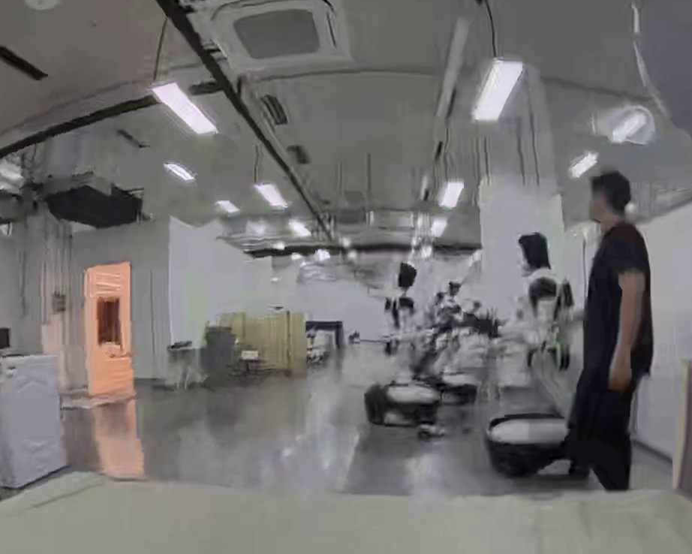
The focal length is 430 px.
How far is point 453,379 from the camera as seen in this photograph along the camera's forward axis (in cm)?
473.6

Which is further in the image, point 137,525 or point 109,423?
point 109,423

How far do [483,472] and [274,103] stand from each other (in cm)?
697.2

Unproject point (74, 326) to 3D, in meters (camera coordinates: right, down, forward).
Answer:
(-5.209, 0.643, 7.159)

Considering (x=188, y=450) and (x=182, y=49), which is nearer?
(x=188, y=450)

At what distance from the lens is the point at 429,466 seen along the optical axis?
2.60m

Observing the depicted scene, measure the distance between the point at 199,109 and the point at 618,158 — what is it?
24.196ft

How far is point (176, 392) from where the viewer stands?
21.004ft

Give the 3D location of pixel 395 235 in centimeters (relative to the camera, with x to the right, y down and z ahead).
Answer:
(98.0, -84.8, 851.9)

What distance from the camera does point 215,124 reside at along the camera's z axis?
16.183 ft

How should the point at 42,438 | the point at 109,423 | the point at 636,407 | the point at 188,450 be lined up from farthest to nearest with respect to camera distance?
the point at 109,423
the point at 188,450
the point at 636,407
the point at 42,438

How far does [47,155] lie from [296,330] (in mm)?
5734

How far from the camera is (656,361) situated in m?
2.56

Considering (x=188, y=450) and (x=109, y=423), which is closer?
(x=188, y=450)

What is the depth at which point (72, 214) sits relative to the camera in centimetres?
643.0

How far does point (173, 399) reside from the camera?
229.86 inches

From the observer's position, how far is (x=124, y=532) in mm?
776

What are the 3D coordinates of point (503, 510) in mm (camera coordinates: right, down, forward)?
(401, 562, 896)

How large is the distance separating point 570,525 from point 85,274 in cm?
857.3

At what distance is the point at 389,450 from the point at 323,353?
4.84 m

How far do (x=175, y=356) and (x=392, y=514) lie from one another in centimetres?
681.7

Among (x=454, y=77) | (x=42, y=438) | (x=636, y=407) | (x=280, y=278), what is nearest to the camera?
(x=42, y=438)

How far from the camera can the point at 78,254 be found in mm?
7344
